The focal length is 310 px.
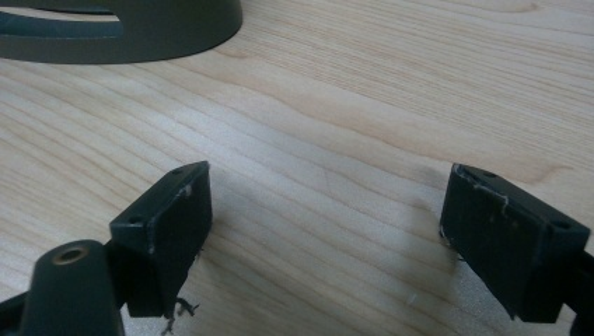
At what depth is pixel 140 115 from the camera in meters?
0.167

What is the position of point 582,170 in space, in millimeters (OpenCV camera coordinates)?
(140, 1, 148)

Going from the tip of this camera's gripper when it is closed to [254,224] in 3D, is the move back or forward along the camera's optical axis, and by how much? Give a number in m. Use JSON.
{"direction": "forward", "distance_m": 0.025}

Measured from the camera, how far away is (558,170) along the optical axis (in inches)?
5.83

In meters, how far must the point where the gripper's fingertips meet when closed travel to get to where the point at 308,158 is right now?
0.042

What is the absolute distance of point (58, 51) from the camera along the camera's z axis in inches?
7.01

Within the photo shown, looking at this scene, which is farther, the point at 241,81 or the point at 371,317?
the point at 241,81

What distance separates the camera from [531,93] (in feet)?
0.560

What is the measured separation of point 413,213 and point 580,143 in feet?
0.324

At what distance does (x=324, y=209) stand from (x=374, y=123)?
0.184 ft

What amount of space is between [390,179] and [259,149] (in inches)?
2.61

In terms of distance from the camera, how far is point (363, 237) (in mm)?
134

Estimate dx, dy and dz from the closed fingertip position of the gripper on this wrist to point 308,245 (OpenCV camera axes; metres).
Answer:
(-0.003, 0.028, 0.021)

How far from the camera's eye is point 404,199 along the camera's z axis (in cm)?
14.2

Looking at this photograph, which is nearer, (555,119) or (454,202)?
(454,202)

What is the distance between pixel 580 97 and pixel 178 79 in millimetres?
228

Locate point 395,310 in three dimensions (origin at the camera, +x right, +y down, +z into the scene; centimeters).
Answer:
(4.0, 5.7, 12.1)

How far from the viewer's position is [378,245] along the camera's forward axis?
0.133 metres

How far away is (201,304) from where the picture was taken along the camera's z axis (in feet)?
0.403

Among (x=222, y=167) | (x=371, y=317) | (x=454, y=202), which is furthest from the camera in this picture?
(x=222, y=167)

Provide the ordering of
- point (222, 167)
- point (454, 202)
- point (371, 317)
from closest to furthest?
1. point (454, 202)
2. point (371, 317)
3. point (222, 167)

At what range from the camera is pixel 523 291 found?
70 mm

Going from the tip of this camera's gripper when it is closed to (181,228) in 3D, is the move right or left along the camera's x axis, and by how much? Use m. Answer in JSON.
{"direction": "left", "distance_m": 0.039}

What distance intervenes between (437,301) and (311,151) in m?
0.086

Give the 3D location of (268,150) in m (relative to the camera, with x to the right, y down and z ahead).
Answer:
(-0.014, -0.009, 0.155)

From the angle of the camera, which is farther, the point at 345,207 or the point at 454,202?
the point at 345,207
